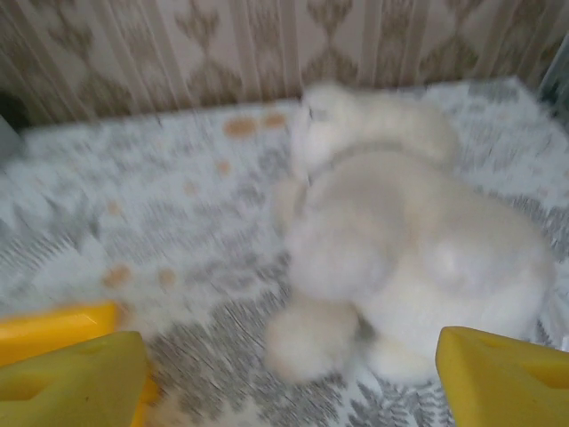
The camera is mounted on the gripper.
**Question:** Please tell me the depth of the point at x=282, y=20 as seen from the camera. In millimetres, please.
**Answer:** about 371 millimetres

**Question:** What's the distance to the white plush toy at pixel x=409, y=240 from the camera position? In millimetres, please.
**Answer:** about 168 millimetres

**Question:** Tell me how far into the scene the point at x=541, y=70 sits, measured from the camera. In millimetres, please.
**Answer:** about 420 millimetres

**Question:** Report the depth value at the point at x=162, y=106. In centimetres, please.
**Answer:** about 44.8 centimetres

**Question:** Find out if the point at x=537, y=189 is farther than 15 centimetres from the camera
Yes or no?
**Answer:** yes

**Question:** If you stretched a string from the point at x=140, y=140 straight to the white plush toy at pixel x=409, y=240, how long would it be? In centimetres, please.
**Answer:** about 34.9 centimetres

